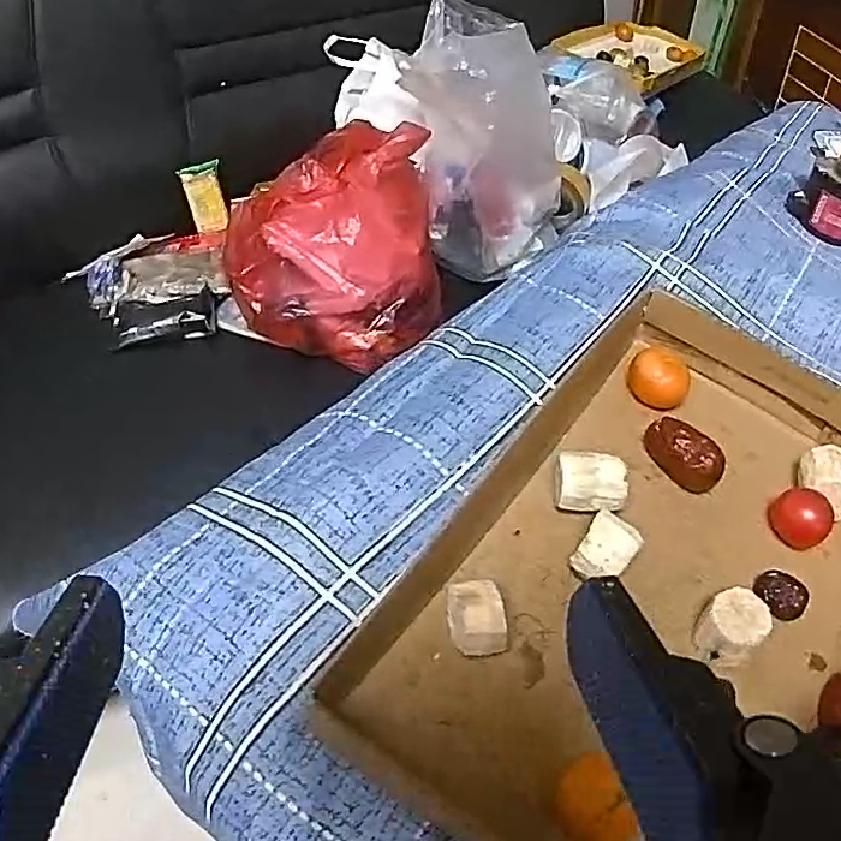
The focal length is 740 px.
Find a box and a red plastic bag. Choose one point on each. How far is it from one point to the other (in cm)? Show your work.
Box: at (472, 743), depth ~ 25.1 cm
Red plastic bag: at (326, 254), depth ~ 75.7 cm
Gap in the image plane ~ 28.0 cm
Depth gap = 75.7 - 25.1 = 50.6 cm
Total distance = sqrt(gap in the image plane**2 + depth gap**2) = sqrt(28.0**2 + 50.6**2) = 57.8 cm
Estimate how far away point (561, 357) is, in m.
0.391
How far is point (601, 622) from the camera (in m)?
0.096
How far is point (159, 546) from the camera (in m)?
0.316
